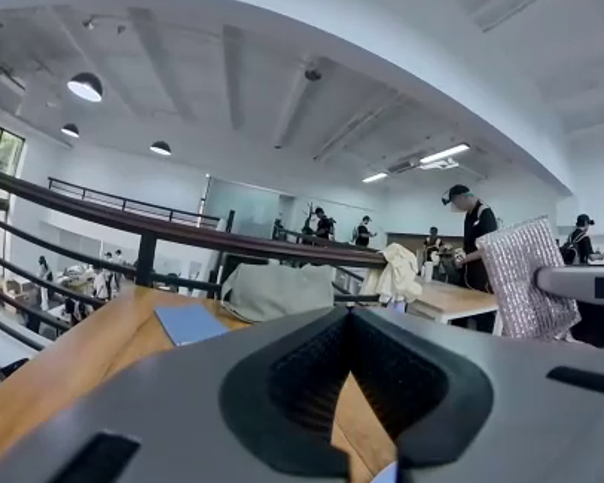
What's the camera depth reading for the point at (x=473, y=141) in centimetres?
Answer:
about 291cm
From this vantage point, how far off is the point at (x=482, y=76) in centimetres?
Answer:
about 119cm
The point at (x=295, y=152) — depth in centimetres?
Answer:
about 499cm
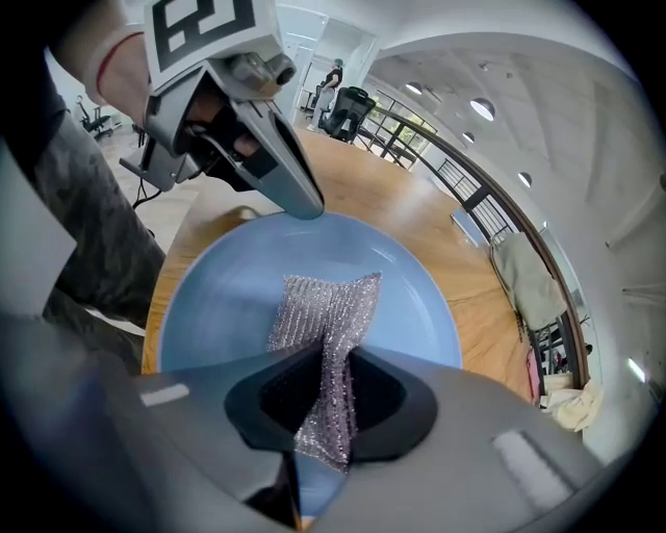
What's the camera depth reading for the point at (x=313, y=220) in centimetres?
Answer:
about 15cm
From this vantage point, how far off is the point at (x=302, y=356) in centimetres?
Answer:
about 9cm
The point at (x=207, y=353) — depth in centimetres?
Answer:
about 8cm
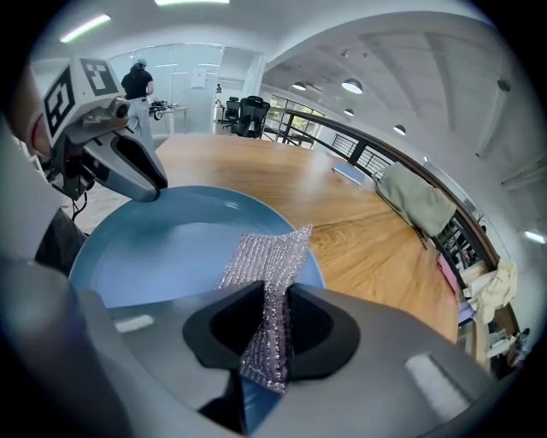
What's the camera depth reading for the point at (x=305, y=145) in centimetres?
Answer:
about 492cm
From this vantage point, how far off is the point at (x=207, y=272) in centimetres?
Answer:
about 12cm
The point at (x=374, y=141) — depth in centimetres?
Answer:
about 63cm
